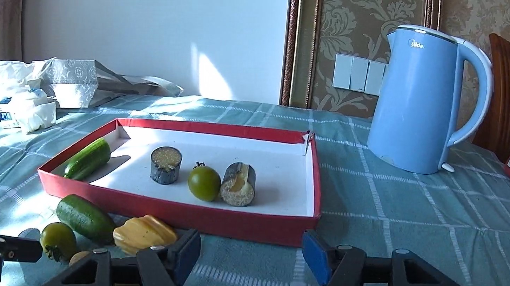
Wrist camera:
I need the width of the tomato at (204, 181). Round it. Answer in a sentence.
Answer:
The tomato at (204, 181) measures 0.03 meters across.
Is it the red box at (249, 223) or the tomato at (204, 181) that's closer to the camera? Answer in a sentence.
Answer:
In the comparison between the red box at (249, 223) and the tomato at (204, 181), the closer to the camera is the red box.
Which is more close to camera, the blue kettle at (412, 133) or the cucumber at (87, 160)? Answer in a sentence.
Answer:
Between the blue kettle at (412, 133) and the cucumber at (87, 160), the one that comes first in depth is the cucumber.
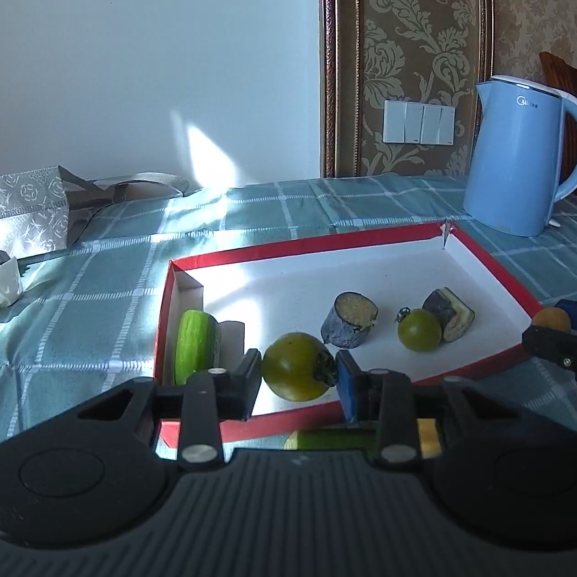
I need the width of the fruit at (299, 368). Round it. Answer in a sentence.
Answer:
The fruit at (299, 368) measures 0.03 meters across.
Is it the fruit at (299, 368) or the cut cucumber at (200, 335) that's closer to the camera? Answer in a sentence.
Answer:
In the comparison between the fruit at (299, 368) and the cut cucumber at (200, 335), the closer to the camera is the fruit.
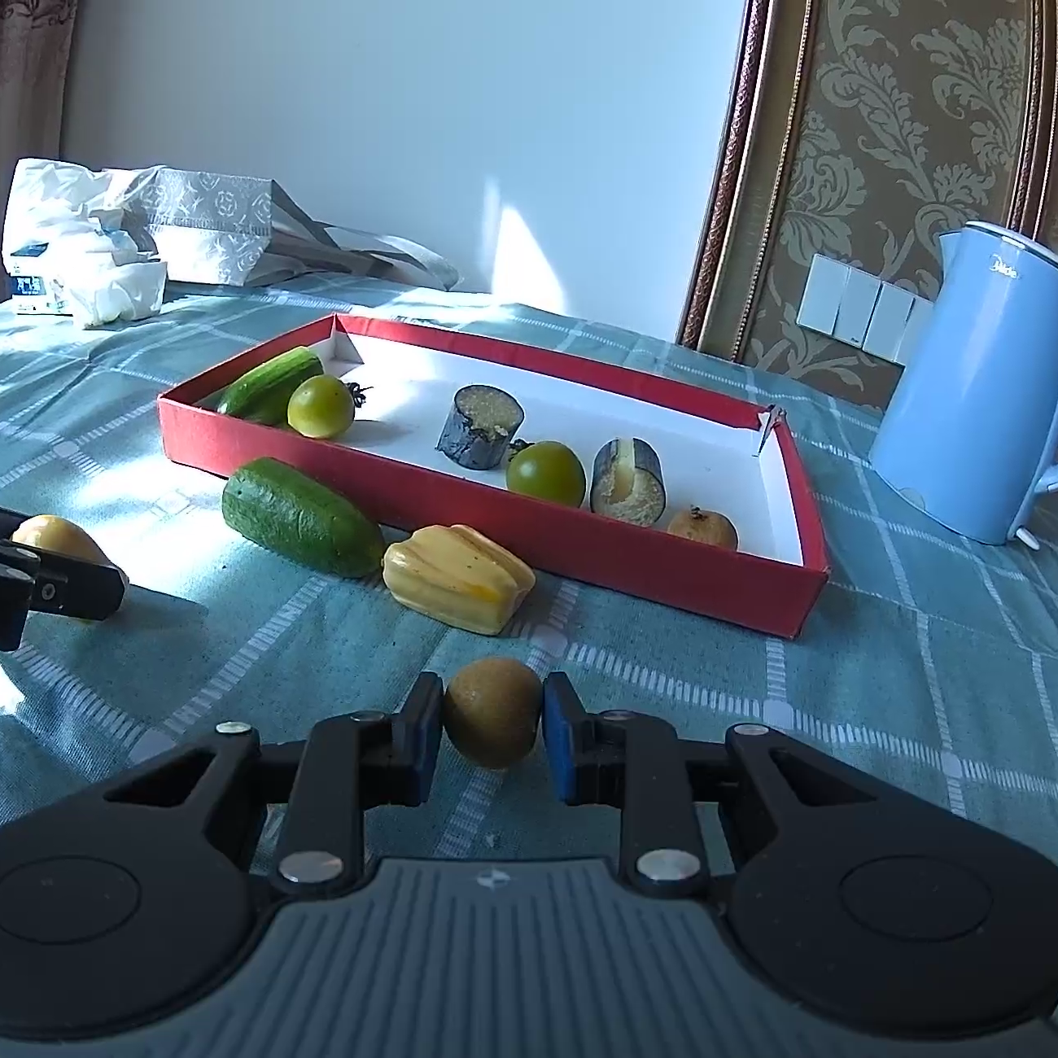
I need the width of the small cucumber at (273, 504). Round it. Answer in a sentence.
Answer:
The small cucumber at (273, 504) measures 0.03 meters across.
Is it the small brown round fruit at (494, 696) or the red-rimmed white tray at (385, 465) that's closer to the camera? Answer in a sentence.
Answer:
In the comparison between the small brown round fruit at (494, 696) and the red-rimmed white tray at (385, 465), the closer to the camera is the small brown round fruit.
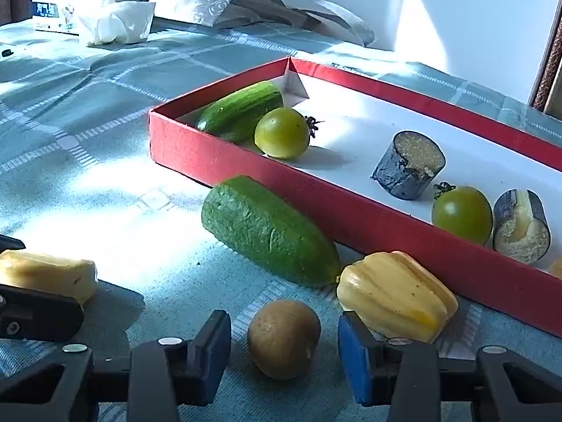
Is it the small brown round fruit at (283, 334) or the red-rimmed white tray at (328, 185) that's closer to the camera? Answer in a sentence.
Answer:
In the comparison between the small brown round fruit at (283, 334) and the red-rimmed white tray at (328, 185), the closer to the camera is the small brown round fruit.
